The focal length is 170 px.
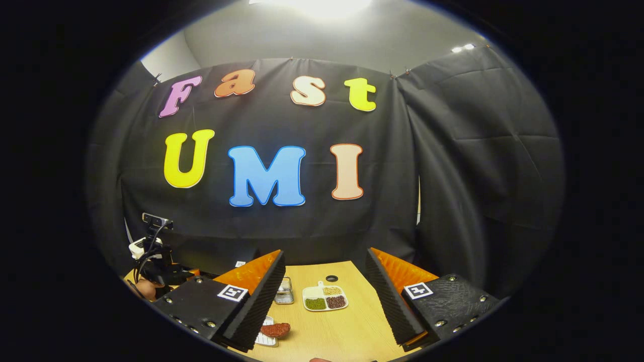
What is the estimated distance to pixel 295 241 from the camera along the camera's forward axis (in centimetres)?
71.7

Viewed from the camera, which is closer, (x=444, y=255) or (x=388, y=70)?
(x=444, y=255)

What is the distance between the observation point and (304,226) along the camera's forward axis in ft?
2.390

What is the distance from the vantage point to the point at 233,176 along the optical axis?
0.643 m

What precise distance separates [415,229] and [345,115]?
2.531 ft

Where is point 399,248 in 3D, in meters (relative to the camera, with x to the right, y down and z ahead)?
(0.410, 0.391, 0.734)

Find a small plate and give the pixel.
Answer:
(266, 339)

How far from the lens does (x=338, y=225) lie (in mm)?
765

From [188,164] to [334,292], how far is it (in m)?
0.898

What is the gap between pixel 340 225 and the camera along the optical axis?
76.7 cm

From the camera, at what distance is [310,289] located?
0.493 metres

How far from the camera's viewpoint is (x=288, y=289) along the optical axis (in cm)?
46.2

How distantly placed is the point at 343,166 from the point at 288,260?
592mm

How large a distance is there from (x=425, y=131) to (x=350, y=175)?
0.483 m

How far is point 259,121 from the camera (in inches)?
26.02

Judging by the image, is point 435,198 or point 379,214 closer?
point 435,198

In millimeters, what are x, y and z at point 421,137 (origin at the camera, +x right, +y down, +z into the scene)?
(509, -276, 695)
